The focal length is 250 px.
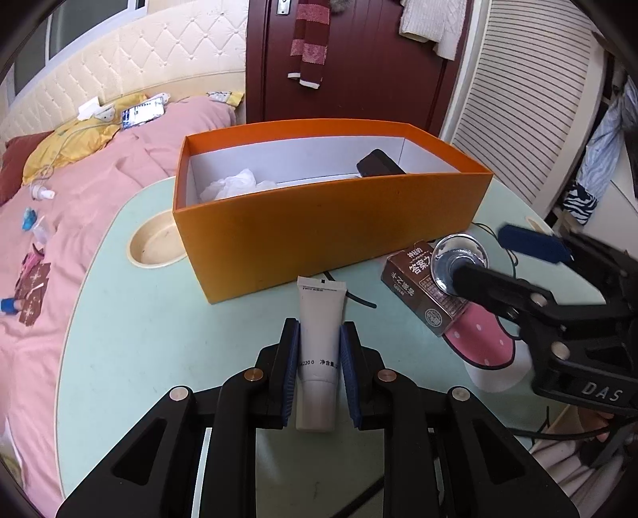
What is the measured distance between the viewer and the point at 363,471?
0.08 m

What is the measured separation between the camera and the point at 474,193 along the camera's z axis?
166 mm

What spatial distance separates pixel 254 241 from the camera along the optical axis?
11.8 centimetres

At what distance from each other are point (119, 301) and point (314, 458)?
156 millimetres

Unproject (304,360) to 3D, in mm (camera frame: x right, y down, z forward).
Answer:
(-6, 44, 109)

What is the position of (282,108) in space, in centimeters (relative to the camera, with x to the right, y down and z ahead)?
(-12.8, -58.8, 76.7)

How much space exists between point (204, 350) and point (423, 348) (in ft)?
0.40

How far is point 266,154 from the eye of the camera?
0.21 metres

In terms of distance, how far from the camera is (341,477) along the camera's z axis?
7.9 cm

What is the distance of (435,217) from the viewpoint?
16.4 cm

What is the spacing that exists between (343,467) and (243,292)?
0.362ft

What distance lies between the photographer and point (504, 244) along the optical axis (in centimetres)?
13.8

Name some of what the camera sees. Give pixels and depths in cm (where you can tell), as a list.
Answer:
- pink bed (80, 179)
- brown carton (419, 285): 13.4 cm
- orange box (327, 227): 13.1 cm
- pale green table (140, 339): 11.4 cm
- clear plastic cup (459, 255)
- black cable (359, 299)

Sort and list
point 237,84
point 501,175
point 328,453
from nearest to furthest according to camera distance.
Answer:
point 328,453 < point 501,175 < point 237,84

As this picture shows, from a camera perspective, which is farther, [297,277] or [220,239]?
[297,277]

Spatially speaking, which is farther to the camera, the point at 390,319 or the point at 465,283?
the point at 390,319

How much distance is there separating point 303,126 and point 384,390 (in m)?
0.22

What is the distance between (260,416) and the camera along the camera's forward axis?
63 millimetres
